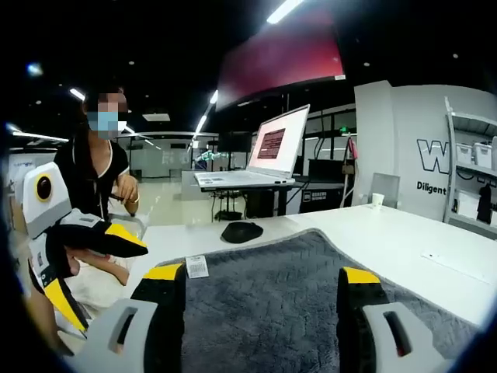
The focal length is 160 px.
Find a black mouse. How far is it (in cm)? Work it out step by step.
Location: (241, 231)
Edge pixels: (222, 232), (262, 232)
Apparent size = 262 − 222 = 40 px
Actual size ≈ 9.4 cm
Depth = focal length × actual size ÷ apparent size = 160 × 9.4 ÷ 40 = 37.6 cm
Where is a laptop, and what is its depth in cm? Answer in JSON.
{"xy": [264, 155], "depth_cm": 61.8}
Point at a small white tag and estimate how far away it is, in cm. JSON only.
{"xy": [196, 266], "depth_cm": 21.4}
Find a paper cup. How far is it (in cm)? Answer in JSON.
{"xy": [377, 200], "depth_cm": 69.5}
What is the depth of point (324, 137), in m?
3.573
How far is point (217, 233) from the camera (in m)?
0.381
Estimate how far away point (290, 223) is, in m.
0.489
